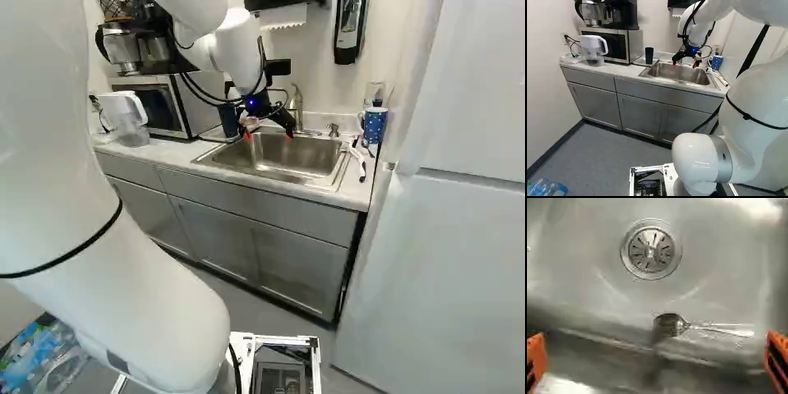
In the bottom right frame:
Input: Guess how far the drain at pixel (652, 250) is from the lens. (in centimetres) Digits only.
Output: 50.0
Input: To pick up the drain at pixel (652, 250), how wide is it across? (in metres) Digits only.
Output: 0.104
